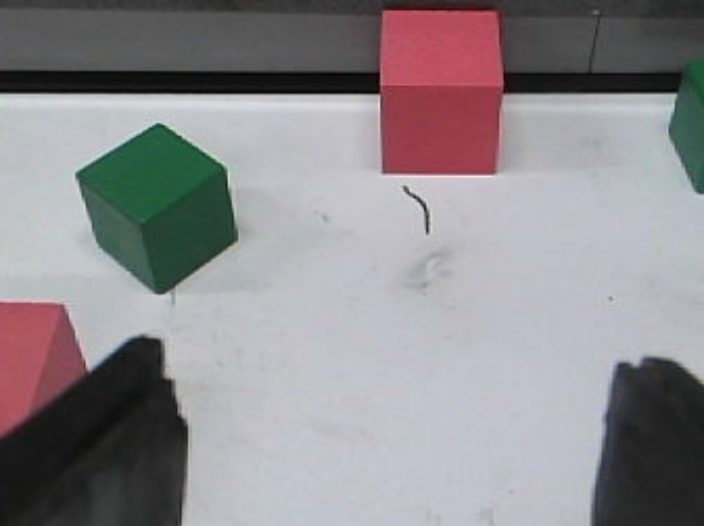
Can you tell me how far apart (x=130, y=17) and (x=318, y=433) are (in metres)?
0.255

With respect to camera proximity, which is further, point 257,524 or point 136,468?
point 257,524

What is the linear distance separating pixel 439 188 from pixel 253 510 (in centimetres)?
19.1

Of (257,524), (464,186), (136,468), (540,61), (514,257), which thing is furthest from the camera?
(540,61)

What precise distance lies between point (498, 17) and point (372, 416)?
216mm

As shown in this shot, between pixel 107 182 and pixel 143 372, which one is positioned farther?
pixel 107 182

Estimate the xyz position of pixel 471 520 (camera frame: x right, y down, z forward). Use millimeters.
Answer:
(46, 99, 401)

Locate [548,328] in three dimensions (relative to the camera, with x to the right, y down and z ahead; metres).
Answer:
(0.088, 0.030, 0.459)

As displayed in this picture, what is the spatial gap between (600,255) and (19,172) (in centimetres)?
29.6

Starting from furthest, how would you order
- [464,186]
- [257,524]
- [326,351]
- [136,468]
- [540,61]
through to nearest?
[540,61] → [464,186] → [326,351] → [257,524] → [136,468]

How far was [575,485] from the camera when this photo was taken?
1.341ft

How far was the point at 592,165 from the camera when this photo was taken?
526 mm

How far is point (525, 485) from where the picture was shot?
0.410 m

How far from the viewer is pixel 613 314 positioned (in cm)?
46.3

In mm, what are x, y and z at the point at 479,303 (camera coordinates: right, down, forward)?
(59, 19, 471)

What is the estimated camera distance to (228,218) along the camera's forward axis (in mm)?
483

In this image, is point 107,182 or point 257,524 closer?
point 257,524

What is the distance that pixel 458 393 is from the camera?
43.9 centimetres

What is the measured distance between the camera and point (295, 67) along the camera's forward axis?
573mm

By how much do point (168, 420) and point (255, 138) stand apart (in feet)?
1.466

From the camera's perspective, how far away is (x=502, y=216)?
1.659 feet

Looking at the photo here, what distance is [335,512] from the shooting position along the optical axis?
40.6cm

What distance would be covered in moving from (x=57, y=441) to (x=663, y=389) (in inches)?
2.25
